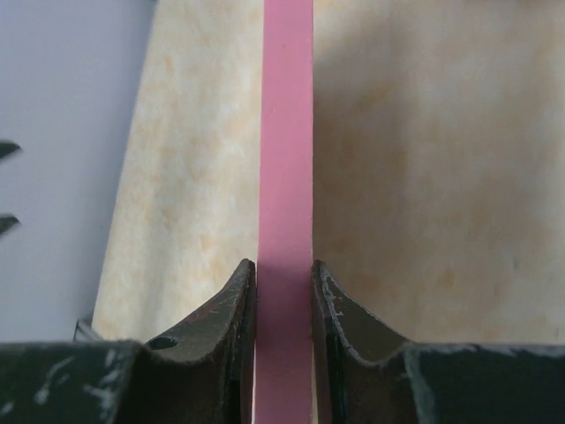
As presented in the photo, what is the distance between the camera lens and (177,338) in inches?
2.98

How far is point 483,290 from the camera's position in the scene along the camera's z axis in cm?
30.9

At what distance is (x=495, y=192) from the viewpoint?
0.314 m

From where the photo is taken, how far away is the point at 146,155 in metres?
0.733

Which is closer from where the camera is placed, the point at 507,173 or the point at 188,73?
the point at 507,173

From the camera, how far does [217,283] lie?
0.541m

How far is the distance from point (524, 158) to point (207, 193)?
0.422 m

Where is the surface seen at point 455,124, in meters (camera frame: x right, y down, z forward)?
(0.159, -0.080, 0.345)

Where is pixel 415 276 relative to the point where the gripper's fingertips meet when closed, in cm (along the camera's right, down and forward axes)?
(12.1, 3.9, 20.1)

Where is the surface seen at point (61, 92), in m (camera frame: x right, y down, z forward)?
(-0.422, -0.229, 0.743)

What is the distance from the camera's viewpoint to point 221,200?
1.843ft

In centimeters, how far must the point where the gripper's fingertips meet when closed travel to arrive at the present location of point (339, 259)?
26.9

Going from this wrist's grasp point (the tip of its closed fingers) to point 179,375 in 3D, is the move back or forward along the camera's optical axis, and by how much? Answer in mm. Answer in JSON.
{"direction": "back", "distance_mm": 107}

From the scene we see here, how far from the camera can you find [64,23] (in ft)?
2.393

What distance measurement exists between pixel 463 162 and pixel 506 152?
0.035 metres

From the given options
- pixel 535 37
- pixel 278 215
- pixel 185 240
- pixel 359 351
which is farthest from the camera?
pixel 185 240

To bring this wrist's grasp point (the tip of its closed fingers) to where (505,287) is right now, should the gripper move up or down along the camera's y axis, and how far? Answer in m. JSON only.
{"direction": "down", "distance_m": 0.040}

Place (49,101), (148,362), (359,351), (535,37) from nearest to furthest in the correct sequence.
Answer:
(148,362), (359,351), (535,37), (49,101)

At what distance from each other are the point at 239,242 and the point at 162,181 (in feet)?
0.782

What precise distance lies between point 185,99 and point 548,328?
1.990ft

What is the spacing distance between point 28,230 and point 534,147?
2.696 ft

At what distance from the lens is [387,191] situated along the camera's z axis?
1.254ft

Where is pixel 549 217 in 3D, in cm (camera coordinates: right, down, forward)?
(20.7, 0.4, 28.5)

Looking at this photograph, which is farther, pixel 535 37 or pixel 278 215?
pixel 535 37

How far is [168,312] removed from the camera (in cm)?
61.1

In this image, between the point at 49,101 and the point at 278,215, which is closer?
the point at 278,215

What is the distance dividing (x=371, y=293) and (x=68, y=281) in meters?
0.687
